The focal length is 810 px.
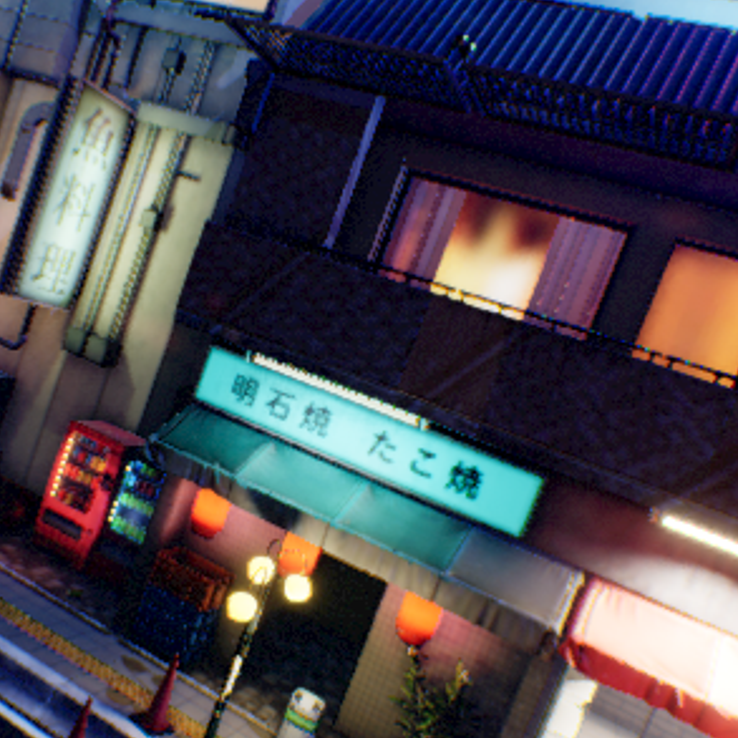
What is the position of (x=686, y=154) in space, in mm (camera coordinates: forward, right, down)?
(7756, 2811, -1915)

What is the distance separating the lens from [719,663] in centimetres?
794

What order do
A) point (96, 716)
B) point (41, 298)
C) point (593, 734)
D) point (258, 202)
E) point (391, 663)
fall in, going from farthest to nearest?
point (593, 734) > point (41, 298) > point (391, 663) > point (258, 202) > point (96, 716)

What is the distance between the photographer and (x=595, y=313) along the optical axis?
9.31 meters

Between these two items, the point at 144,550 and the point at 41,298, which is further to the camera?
the point at 41,298

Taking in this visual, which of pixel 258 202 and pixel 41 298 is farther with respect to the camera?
pixel 41 298

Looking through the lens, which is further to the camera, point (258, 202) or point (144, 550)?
point (144, 550)

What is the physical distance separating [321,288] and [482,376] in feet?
6.51

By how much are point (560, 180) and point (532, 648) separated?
508cm

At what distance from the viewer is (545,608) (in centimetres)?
827

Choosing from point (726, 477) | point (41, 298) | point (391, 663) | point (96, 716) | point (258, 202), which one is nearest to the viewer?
point (726, 477)

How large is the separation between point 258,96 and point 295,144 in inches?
28.6

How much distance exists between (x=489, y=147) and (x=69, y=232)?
6692 mm

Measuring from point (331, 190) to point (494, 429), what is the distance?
125 inches

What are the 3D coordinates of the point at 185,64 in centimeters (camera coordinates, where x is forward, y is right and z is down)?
(1300, -302, -491)

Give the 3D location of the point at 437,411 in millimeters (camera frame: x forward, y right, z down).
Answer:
(8265, 647, 446)

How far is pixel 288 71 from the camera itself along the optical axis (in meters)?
9.14

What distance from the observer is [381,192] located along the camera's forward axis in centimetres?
1006

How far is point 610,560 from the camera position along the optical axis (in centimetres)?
866

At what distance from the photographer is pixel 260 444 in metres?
9.80

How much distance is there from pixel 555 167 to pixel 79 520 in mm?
8236

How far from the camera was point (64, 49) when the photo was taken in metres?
13.3

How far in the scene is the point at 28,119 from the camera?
45.0 feet
